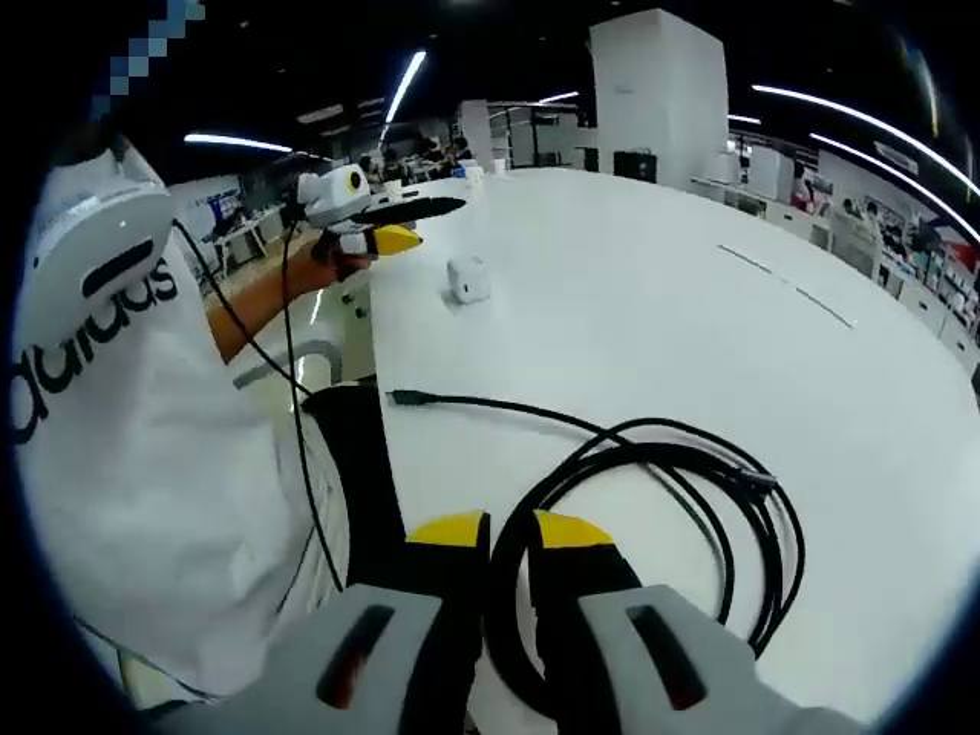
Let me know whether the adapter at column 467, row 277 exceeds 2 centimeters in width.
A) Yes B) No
A) Yes
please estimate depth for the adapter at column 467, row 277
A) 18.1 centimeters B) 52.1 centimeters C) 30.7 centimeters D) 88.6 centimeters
C) 30.7 centimeters
